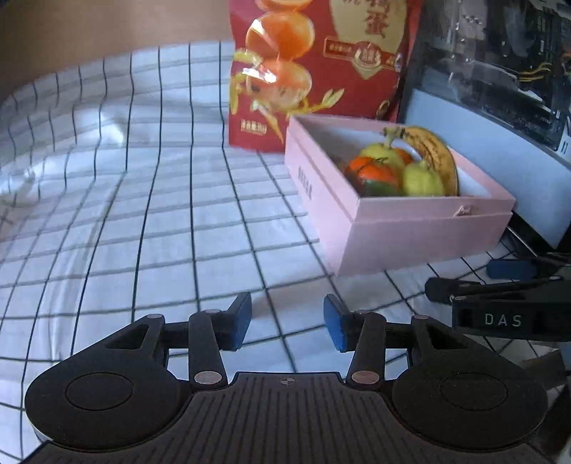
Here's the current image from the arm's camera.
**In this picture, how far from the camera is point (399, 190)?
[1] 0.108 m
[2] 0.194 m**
[2]

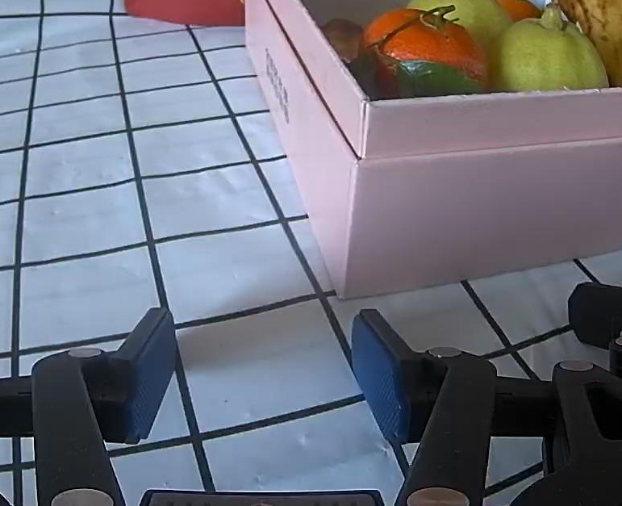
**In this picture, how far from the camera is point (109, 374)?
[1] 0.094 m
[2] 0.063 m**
[1]

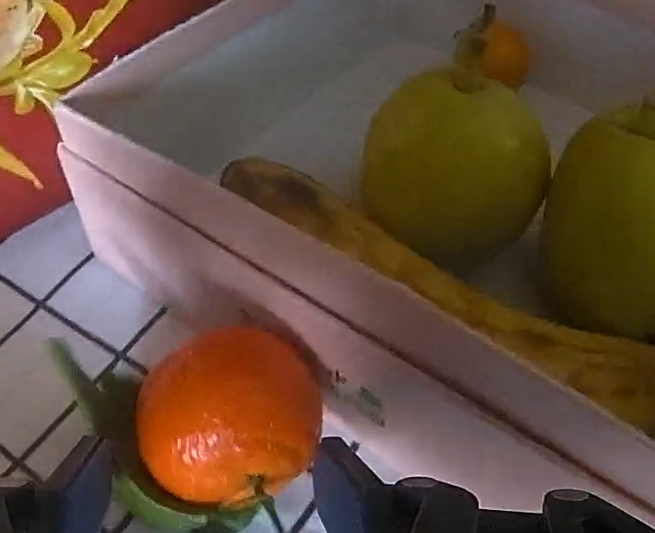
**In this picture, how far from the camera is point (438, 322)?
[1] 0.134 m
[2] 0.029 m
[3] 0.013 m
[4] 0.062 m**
[1]

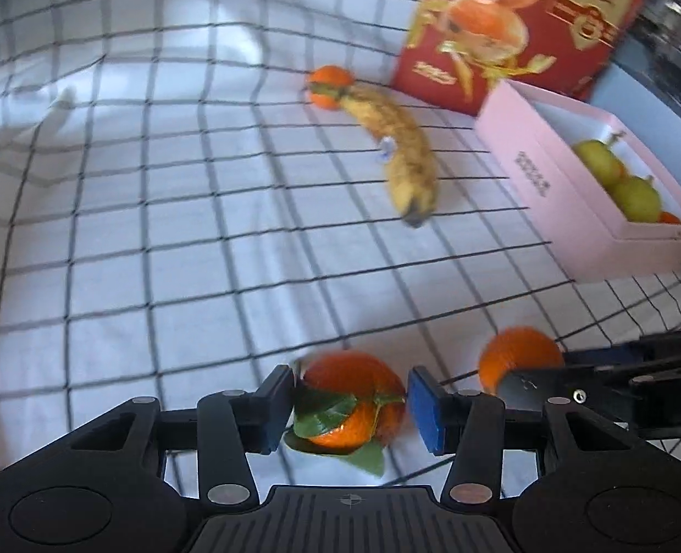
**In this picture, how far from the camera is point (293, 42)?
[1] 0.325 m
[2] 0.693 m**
[1]

